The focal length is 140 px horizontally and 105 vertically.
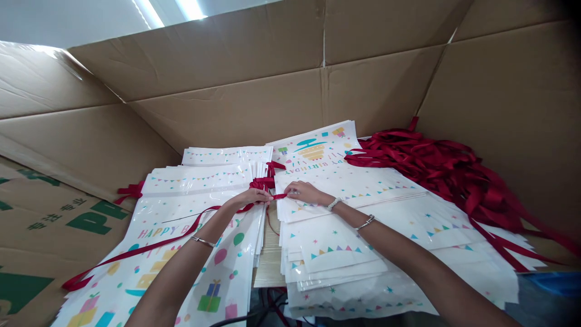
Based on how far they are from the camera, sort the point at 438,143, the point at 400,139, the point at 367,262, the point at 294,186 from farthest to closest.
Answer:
1. the point at 400,139
2. the point at 438,143
3. the point at 294,186
4. the point at 367,262

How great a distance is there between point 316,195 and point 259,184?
0.715 ft

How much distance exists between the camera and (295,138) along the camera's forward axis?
2.137 ft

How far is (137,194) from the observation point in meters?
0.48

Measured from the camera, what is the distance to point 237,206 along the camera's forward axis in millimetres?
373

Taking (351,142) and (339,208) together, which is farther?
(351,142)

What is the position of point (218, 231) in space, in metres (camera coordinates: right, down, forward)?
(-0.169, 0.212, 0.328)

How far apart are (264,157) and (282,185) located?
0.18 m

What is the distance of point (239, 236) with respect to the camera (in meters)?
0.38

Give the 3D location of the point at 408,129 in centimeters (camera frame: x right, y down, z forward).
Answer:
(48.7, -18.4, 59.7)

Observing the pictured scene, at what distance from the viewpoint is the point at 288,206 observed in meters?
0.41

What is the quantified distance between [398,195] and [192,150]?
2.654ft

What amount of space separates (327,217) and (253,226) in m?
0.21

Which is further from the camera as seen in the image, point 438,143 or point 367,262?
point 438,143

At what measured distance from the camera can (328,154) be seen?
0.65 m

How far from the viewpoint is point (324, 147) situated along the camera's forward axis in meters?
0.67

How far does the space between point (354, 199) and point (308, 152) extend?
0.36 metres

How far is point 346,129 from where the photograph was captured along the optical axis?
61.9 centimetres

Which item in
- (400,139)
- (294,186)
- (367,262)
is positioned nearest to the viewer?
(367,262)

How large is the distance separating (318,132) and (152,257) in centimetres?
75.2

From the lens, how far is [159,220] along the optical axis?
0.47 meters

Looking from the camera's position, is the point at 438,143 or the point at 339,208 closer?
the point at 339,208

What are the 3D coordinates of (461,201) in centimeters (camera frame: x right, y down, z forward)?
(44.5, 13.0, 37.3)
